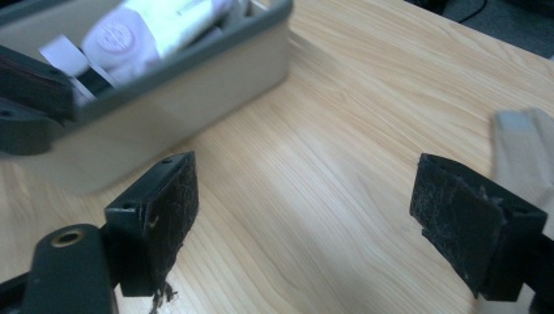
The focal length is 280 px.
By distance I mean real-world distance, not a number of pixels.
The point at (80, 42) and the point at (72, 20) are 2 centimeters apart.
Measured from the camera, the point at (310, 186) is 24 centimeters away.
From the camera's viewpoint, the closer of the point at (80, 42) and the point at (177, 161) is the point at (177, 161).
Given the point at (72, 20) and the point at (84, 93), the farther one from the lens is the point at (72, 20).
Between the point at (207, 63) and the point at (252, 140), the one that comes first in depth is the point at (207, 63).
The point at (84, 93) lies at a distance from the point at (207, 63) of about 10 centimeters.
